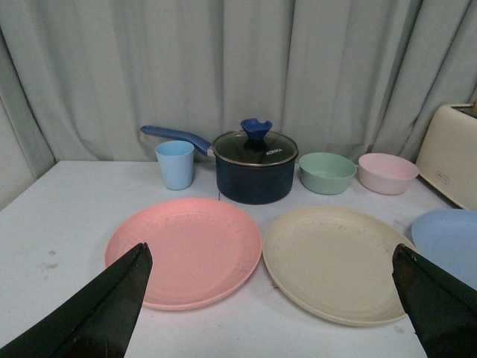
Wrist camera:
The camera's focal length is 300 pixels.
quick one: does the beige plate seen at (x=329, y=253) move right or left to get to the pink plate seen at (x=204, y=242)?
Left
which vertical way in the frame should the gripper move to line up with the beige plate seen at (x=329, y=253)?
Down
